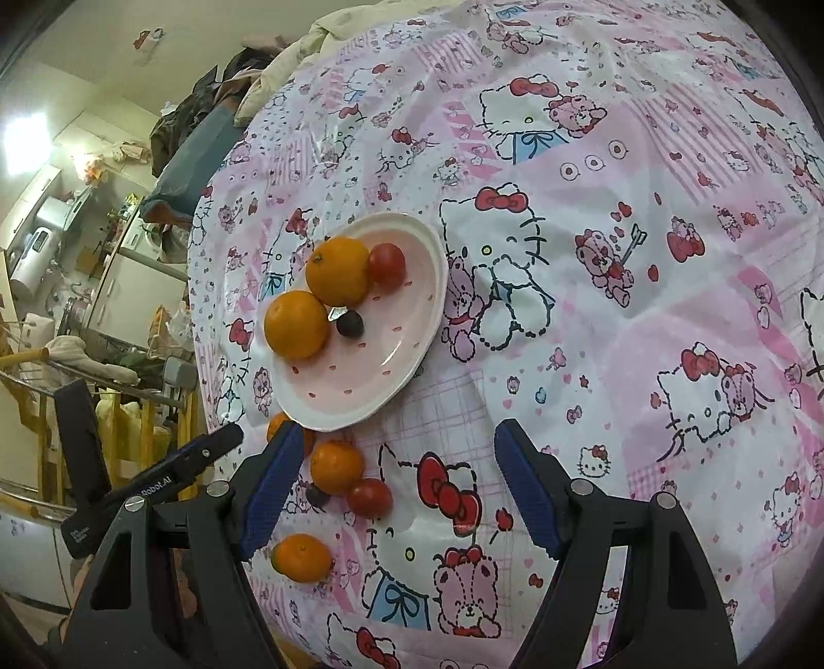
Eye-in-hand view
### What distance separates the red tomato located at column 387, row 263 from the dark round fruit located at column 350, row 323 in centimeters?
5.9 centimetres

### How wide does the hand have to open to take the red tomato located at column 387, row 263 in centimeters?
3.1 centimetres

### Guess how far the dark round fruit located at column 350, row 323 is from the lens. Report lengths in centimeters.
26.5 centimetres

